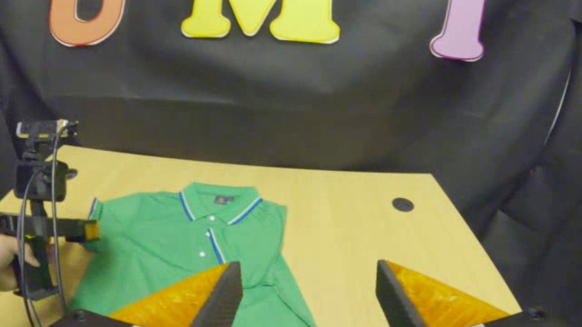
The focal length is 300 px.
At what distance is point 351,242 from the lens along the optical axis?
535 mm

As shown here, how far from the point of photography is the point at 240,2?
54.4 cm

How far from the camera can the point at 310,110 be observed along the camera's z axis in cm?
67.4

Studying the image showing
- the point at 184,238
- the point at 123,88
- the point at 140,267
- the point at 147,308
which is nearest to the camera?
the point at 147,308

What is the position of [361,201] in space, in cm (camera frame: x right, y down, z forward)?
(16.4, 10.1, 66.0)

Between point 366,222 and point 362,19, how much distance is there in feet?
1.657

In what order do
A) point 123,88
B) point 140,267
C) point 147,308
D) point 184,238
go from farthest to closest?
point 123,88
point 184,238
point 140,267
point 147,308

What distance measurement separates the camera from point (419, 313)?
9.1 centimetres

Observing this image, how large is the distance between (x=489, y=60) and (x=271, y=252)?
732mm

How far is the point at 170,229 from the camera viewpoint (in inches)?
20.30

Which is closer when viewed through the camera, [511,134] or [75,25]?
[75,25]

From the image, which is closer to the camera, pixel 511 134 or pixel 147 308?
pixel 147 308

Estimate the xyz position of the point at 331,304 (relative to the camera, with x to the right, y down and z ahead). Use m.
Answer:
(0.059, 0.249, 0.399)

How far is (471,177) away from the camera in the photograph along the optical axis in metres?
0.778

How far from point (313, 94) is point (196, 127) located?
0.304 meters

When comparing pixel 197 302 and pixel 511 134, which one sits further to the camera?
pixel 511 134

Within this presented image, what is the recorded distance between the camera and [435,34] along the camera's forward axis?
563 millimetres

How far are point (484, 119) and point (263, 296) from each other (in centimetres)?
73.5

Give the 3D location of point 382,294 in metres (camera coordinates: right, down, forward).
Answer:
(0.046, 0.078, 0.131)

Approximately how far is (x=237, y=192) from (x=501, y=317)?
61.5 centimetres

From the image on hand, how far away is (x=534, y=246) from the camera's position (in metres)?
0.654

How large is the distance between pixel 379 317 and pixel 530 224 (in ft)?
2.302

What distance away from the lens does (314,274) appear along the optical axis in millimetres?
457
